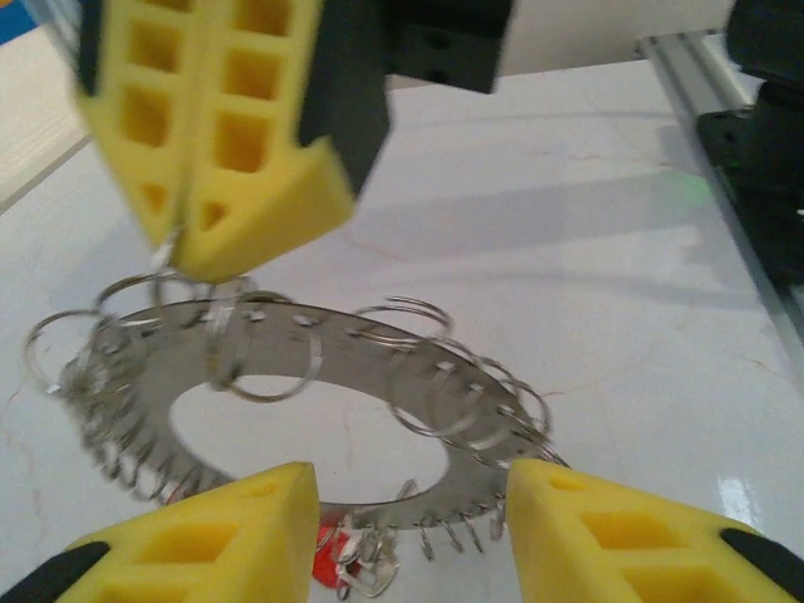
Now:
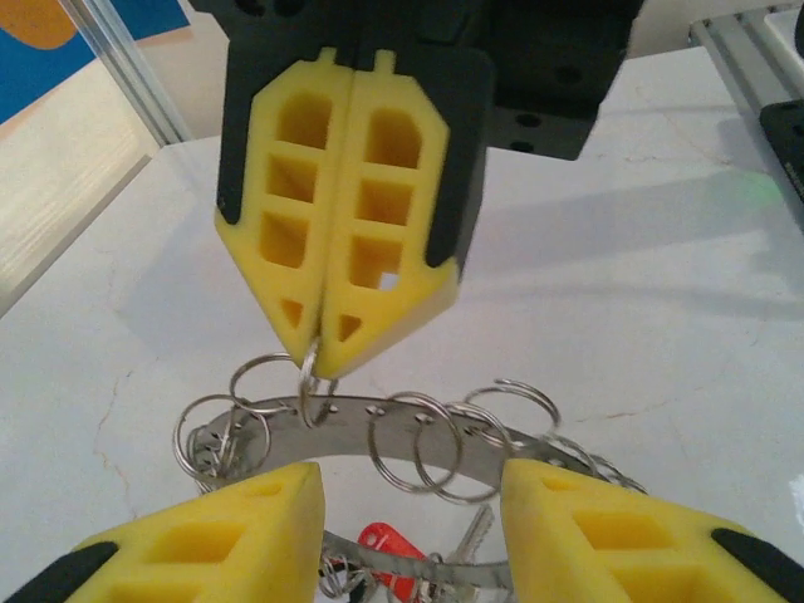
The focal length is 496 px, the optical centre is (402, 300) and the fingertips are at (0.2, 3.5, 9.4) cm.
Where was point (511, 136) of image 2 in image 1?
[423, 62]
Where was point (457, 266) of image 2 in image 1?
[341, 163]
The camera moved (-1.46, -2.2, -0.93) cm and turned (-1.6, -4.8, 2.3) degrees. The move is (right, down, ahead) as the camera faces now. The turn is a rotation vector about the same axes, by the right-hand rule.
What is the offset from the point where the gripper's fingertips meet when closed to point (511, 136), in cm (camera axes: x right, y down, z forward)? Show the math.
In image 1: (423, 62)
Lens distortion: small
Without the rotation = (423, 62) rotated by (1.6, 4.8, -2.3) degrees = (455, 42)
Parallax in y = 42 - 136 = -94 px
Pixels from centre = 42 - 300 = -258 px
Depth = (focal length * move down - pixels from centre * move ahead) / parallax = (496 * (-2.2) - (-258) * (-0.93)) / (-94) = (-1091.2 - 239.94) / (-94) = -1331.14 / (-94) = 14.2 cm
Right of the camera = (x - centre x) * depth / focal length = (511 - 402) * 14.2 / 496 = 3.1 cm
Down from the camera = (y - centre y) * depth / focal length = (136 - 300) * 14.2 / 496 = -4.7 cm
Offset = (right, down, depth) - fingertips = (3.1, -4.7, 14.2) - (0.2, 3.5, 9.4) = (2.9, -8.2, 4.8) cm
Would closing now pinch that exact spot? no
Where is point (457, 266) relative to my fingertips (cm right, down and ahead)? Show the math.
In image 1: (341, 163)
Lens distortion: small
Without the rotation = (341, 163) rotated by (1.6, 4.8, -2.3) degrees = (377, 151)
Parallax in y = 151 - 266 = -115 px
Pixels from centre = 151 - 300 = -149 px
Depth = (focal length * move down - pixels from centre * move ahead) / parallax = (496 * (-2.2) - (-149) * (-0.93)) / (-115) = (-1091.2 - 138.57) / (-115) = -1229.77 / (-115) = 10.7 cm
Right of the camera = (x - centre x) * depth / focal length = (457 - 402) * 10.7 / 496 = 1.2 cm
Down from the camera = (y - centre y) * depth / focal length = (266 - 300) * 10.7 / 496 = -0.7 cm
Offset = (right, down, depth) - fingertips = (1.2, -0.7, 10.7) - (0.2, 3.5, 9.4) = (1.0, -4.2, 1.3) cm
Would closing now pinch that exact spot? no
